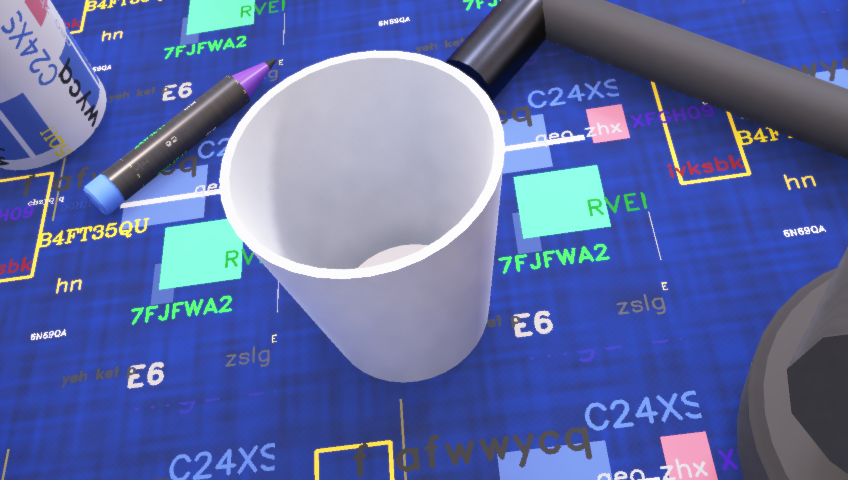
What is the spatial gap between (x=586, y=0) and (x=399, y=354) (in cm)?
18.6

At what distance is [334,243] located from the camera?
0.352 metres

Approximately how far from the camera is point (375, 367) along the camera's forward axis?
0.331 m

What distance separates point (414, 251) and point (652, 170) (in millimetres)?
103

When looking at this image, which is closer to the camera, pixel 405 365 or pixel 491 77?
pixel 405 365

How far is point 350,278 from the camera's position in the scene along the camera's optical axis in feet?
0.844

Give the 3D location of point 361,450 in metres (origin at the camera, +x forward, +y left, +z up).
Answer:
(0.330, 0.022, -0.075)

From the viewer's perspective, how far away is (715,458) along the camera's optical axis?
31.0 cm

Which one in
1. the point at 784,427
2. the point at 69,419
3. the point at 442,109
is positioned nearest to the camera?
the point at 784,427

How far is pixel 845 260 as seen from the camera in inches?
8.68

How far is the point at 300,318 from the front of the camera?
1.197ft

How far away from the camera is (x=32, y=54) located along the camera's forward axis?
385 mm

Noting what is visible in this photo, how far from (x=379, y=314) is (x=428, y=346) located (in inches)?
1.50

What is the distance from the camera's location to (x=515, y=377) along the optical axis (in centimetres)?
33.7

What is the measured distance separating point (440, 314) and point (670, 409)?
9.1 cm

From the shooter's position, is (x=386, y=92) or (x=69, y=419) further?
(x=69, y=419)

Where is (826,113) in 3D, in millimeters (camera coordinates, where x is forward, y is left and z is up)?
(354, -153, 48)
